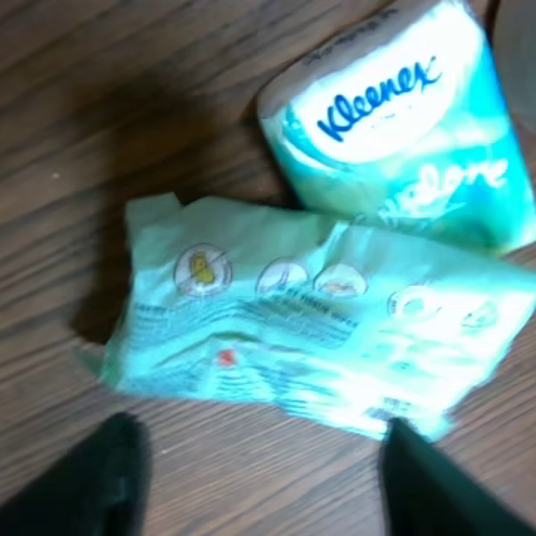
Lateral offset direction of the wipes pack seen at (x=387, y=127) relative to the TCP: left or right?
right
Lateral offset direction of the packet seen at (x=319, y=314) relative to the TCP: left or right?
right
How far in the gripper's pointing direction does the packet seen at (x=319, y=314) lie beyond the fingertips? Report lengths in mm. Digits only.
32
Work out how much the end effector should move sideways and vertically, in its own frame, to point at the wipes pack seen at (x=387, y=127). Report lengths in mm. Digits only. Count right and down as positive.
32, -51
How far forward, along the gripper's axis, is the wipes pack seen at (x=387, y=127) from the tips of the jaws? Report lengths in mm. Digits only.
51
